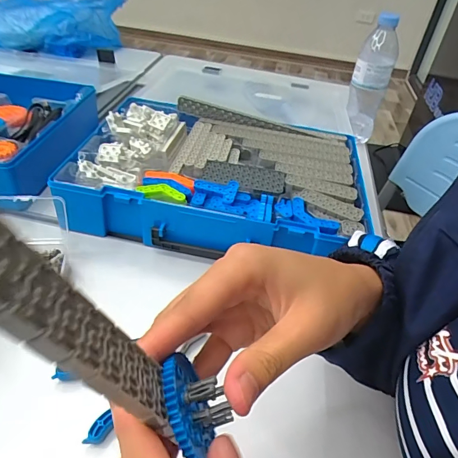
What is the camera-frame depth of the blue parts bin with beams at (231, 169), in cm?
52.5
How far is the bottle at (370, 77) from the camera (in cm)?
66.6
